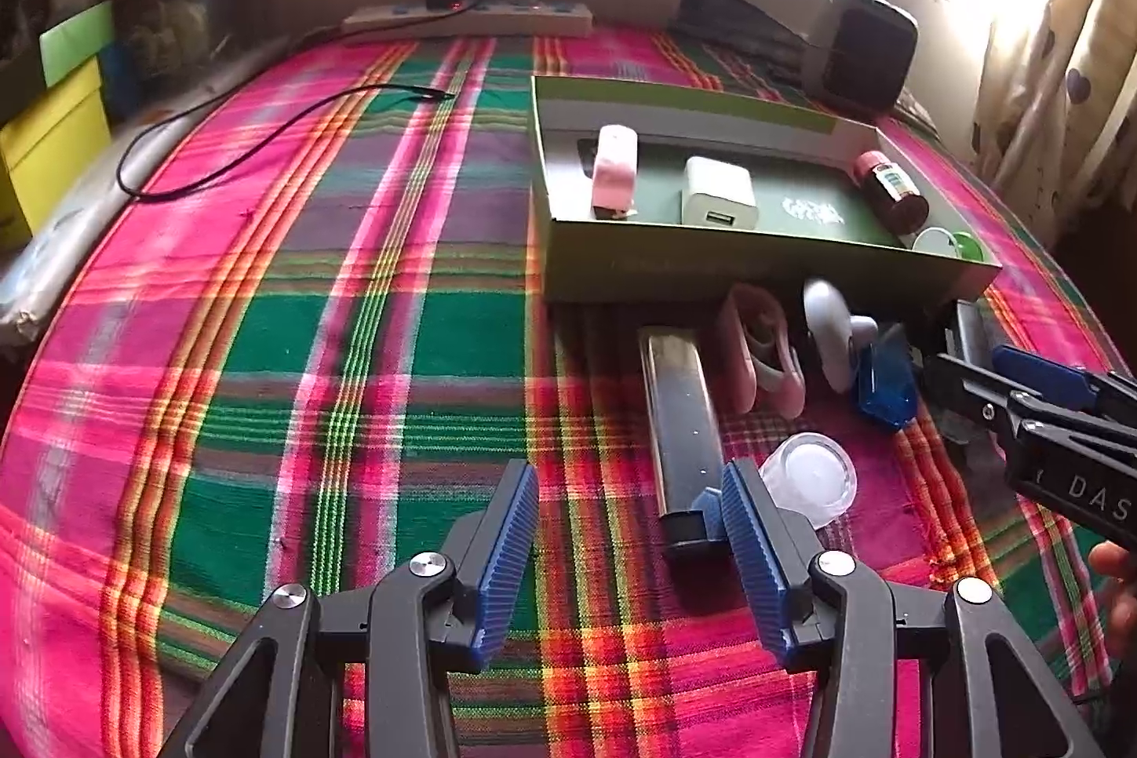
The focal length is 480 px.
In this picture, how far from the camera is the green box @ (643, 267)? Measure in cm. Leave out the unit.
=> 16.1
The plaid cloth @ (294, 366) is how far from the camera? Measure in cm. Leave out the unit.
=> 13.3
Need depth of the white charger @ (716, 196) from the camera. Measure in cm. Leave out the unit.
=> 19.8
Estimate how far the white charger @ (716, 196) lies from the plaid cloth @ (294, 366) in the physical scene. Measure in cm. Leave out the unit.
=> 17.7
